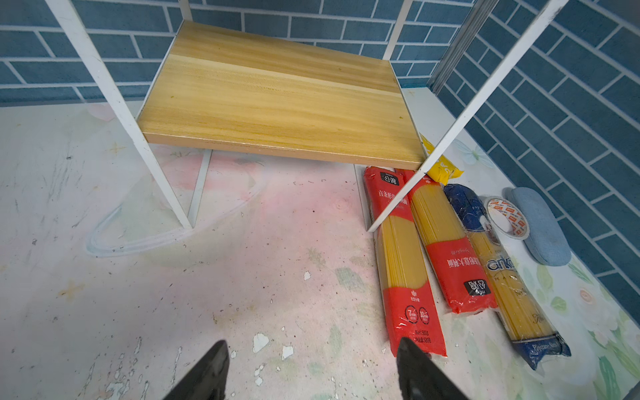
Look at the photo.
I want to know the distance between the gripper fingertips and the blue-ended bag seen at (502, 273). Report lengths in cm. Round it.
Around 40 cm
